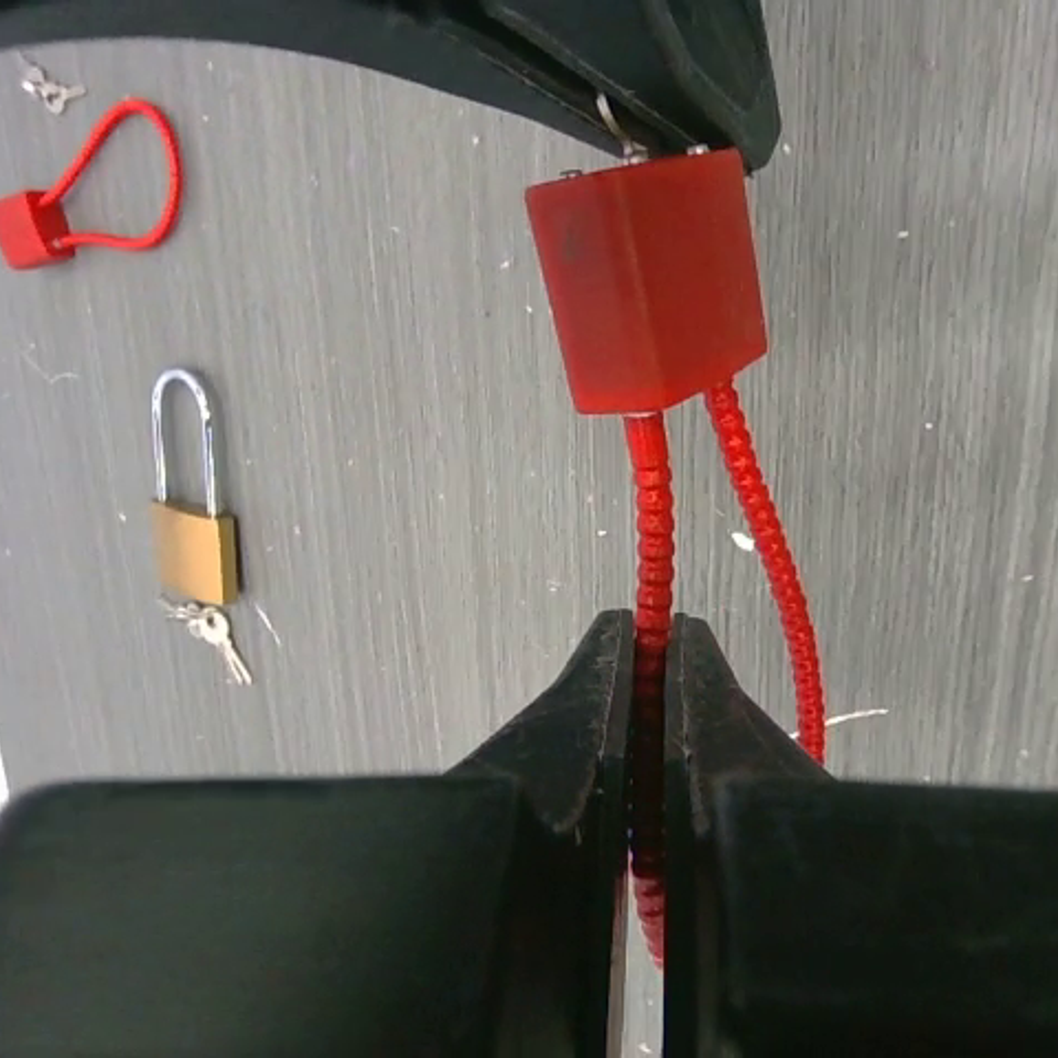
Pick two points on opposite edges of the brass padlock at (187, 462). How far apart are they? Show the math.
Physical size ≈ 11.6 cm
Edge pixels: (178, 368), (201, 601)
Size in the image = √((201 − 178)² + (601 − 368)²) = 234 px
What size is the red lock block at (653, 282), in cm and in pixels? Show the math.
Physical size ≈ 3.2 cm
Edge pixels: (630, 167), (678, 402)
Size in the image = √((678 − 630)² + (402 − 167)²) = 240 px
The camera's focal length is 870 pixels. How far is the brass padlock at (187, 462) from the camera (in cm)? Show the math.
Depth = focal length × physical size ÷ size in the image = 870 × 11.6 ÷ 234 = 43.1 cm
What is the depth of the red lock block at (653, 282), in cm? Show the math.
Depth = focal length × physical size ÷ size in the image = 870 × 3.2 ÷ 240 = 11.6 cm
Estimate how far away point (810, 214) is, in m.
0.26
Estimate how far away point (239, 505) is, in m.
0.42
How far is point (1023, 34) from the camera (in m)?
0.22
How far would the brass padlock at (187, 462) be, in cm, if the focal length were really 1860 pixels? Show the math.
Depth = focal length × physical size ÷ size in the image = 1860 × 11.6 ÷ 234 = 92.2 cm
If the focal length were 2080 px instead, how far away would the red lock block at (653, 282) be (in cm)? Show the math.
Depth = focal length × physical size ÷ size in the image = 2080 × 3.2 ÷ 240 = 27.7 cm
